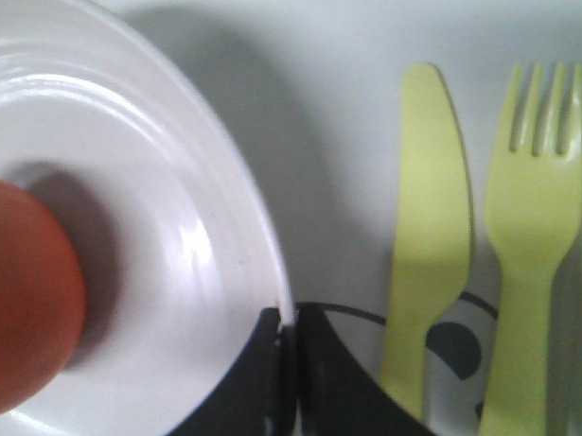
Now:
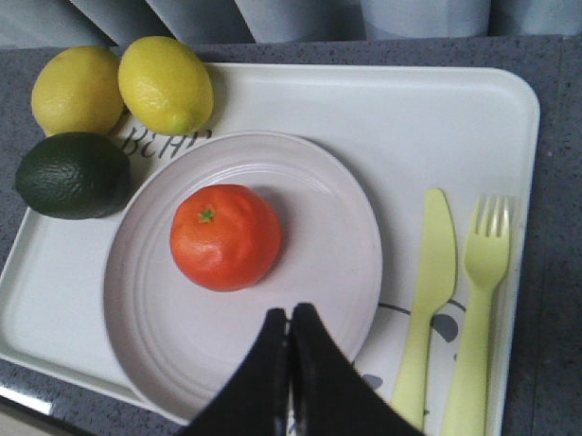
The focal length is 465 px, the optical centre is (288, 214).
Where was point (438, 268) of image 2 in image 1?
[436, 230]
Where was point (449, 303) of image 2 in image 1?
[462, 299]
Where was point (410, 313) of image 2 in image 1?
[384, 322]
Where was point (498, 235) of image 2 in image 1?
[559, 152]
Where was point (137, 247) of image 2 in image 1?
out of view
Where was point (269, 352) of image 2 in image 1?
on the gripper
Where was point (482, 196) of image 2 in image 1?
[520, 68]
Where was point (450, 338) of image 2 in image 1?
[468, 370]
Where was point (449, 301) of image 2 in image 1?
[462, 296]
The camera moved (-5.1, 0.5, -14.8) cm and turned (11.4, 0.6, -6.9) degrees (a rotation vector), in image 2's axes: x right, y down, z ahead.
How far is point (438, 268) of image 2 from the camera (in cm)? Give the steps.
In image 1: (436, 230)
Lens distortion: small
Corrected for the turn = (436, 230) rotated by (-11.4, -0.6, 6.9) degrees = (426, 342)
Parallax in y = 342 − 268 = 74 px
Pixels from centre = 342 − 214 = 128 px
Depth = (focal length × move down − pixels from centre × move ahead) / parallax = (465 × 0.5 − 128 × (-14.8)) / 74 = (232.5 − (-1894.4)) / 74 = 2126.9 / 74 = 28.7 cm
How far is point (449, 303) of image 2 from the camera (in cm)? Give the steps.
In image 1: (462, 299)
Lens distortion: small
Corrected for the turn = (462, 299) rotated by (-11.4, -0.6, 6.9) degrees = (449, 421)
Parallax in y = 421 − 303 = 118 px
Pixels from centre = 421 − 214 = 207 px
Depth = (focal length × move down − pixels from centre × move ahead) / parallax = (465 × 0.5 − 207 × (-14.8)) / 118 = (232.5 − (-3063.6)) / 118 = 3296.1 / 118 = 27.9 cm
